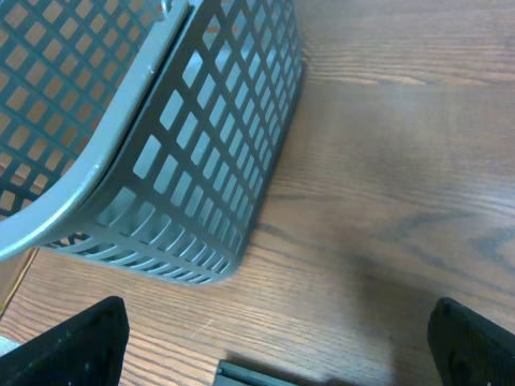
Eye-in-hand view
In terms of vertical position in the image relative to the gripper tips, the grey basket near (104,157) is further up.
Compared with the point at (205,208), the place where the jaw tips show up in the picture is lower.
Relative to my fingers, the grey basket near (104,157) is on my left.
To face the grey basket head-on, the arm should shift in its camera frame up.
